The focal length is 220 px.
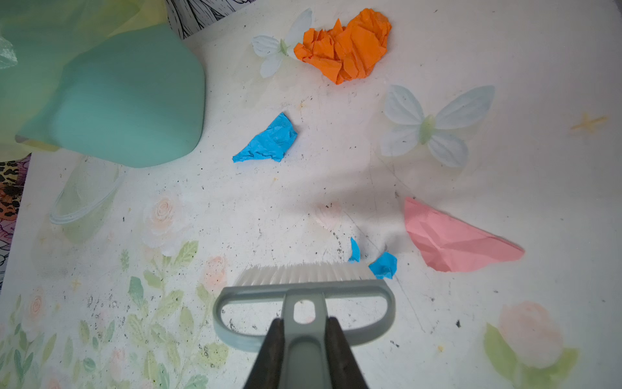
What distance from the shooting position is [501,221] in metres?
0.198

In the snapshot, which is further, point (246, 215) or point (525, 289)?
point (246, 215)

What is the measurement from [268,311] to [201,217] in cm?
16.6

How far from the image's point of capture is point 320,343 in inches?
3.04

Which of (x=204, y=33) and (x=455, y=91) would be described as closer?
(x=455, y=91)

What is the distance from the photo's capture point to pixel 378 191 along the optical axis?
0.796 feet

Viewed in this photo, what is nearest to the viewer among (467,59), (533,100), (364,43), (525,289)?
(525,289)

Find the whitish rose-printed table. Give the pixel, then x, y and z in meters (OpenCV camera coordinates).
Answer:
(235, 201), at (-0.099, -0.005, 0.311)

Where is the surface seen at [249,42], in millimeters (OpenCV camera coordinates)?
(-92, -252, 360)

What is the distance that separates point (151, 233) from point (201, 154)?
0.150m

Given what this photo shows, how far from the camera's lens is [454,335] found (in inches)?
7.72

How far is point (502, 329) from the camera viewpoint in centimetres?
18.5

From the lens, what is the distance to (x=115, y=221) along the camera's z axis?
0.405 meters

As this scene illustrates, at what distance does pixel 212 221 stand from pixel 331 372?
0.969 feet

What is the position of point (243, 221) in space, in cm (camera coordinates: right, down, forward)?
(-8.5, 2.1, 30.1)

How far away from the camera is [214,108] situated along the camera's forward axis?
0.361 meters

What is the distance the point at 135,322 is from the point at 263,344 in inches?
15.39

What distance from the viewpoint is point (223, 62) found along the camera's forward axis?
0.375 meters
